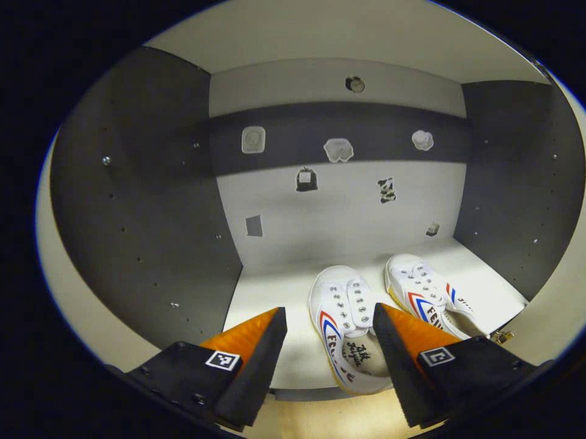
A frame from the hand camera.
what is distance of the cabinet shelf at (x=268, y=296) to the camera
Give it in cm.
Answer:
The depth is 31.1cm.
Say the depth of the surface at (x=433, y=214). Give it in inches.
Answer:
It's 13.7in away.
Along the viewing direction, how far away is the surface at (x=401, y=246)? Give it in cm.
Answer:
I'd say 38.3cm.
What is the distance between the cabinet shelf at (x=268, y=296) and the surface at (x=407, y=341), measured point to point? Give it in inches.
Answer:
I'd say 10.6in.
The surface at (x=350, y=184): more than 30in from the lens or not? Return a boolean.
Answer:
false
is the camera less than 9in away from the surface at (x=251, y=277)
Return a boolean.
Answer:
false
